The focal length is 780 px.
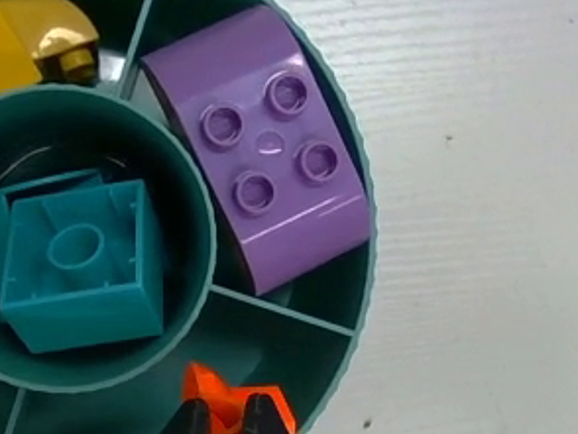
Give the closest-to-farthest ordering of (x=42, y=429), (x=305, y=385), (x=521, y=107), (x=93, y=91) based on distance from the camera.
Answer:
(x=93, y=91) → (x=305, y=385) → (x=42, y=429) → (x=521, y=107)

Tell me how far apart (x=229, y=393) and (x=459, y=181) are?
0.604 feet

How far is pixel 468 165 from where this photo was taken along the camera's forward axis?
0.304 meters

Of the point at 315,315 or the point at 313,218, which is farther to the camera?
the point at 315,315

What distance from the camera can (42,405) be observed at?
23.8cm

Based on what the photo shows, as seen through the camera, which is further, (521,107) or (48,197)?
(521,107)

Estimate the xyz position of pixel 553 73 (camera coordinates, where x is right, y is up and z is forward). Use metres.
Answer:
(0.102, 0.055, 0.312)

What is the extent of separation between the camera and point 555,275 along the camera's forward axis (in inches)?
12.27

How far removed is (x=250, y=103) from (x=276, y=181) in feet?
0.059

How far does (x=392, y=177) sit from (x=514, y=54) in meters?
0.068

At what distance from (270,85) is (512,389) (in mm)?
190

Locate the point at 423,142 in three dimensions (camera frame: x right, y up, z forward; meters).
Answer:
(0.050, 0.027, 0.300)

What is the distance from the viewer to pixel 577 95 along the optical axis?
1.032 ft

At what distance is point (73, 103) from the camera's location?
0.163m

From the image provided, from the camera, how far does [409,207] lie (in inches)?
11.73

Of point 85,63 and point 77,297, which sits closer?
point 77,297

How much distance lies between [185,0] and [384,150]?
12.0 cm

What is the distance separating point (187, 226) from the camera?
17.8 cm

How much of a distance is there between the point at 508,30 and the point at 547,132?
4.2cm

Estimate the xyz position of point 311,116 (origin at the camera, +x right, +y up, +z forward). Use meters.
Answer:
(0.005, 0.022, 0.177)

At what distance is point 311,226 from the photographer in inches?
7.04

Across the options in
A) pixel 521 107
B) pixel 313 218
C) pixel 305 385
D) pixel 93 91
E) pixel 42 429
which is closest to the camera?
pixel 93 91

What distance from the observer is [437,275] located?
11.82 inches
